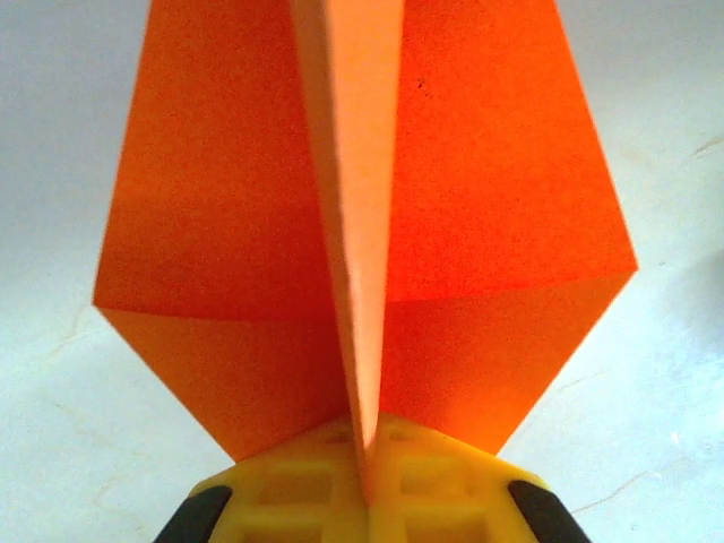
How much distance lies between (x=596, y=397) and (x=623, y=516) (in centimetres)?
7.2

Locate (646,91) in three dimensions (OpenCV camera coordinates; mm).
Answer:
(84, -53, 130)

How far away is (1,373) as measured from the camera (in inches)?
5.11

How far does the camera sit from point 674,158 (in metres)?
0.14

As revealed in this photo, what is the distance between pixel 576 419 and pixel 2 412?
0.644 ft

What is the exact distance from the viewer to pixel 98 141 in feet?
0.37

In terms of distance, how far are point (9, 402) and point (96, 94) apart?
96 millimetres

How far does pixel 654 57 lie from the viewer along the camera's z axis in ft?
0.41

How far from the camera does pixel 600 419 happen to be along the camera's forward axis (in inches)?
6.81

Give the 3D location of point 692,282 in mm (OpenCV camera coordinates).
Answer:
(117, 4, 157)

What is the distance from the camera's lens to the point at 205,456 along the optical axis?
15.1 cm

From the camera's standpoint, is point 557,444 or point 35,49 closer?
point 35,49

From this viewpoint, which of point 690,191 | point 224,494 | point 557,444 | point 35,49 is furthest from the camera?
point 557,444

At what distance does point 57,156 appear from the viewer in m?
0.11

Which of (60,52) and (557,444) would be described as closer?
(60,52)

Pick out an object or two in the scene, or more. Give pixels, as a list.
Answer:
- paper (475,226)

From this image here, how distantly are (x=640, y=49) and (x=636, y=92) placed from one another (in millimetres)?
11

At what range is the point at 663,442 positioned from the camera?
0.602 ft
